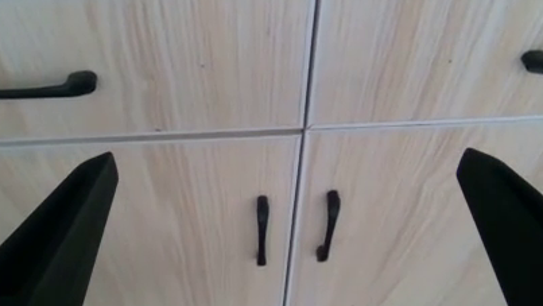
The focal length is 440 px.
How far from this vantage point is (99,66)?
0.33m

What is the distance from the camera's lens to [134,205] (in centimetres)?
48.0

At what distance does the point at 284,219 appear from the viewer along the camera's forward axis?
0.51 metres

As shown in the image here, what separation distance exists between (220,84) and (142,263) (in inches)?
12.17

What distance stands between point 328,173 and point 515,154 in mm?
188

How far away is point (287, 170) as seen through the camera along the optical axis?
456mm

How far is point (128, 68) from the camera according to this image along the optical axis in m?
0.34

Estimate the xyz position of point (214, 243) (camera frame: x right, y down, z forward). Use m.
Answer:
(-0.071, 0.113, 0.540)

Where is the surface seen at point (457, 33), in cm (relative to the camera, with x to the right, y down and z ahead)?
(14.1, -9.1, 34.8)

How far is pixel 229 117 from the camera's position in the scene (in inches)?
15.46

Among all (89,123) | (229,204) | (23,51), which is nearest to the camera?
(23,51)

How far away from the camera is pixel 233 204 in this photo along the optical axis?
1.600ft

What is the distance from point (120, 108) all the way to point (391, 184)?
11.20 inches

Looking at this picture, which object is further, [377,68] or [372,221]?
[372,221]

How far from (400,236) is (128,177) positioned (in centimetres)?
33.4

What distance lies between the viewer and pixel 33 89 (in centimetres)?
33.3

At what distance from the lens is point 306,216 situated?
1.670 ft

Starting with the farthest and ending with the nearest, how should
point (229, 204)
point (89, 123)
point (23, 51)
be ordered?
1. point (229, 204)
2. point (89, 123)
3. point (23, 51)

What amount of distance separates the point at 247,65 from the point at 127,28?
91mm

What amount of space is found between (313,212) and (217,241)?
126 mm

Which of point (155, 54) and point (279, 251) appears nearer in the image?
point (155, 54)

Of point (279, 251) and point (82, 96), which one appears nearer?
point (82, 96)

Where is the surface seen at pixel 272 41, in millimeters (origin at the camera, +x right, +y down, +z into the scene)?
(0, -82, 333)
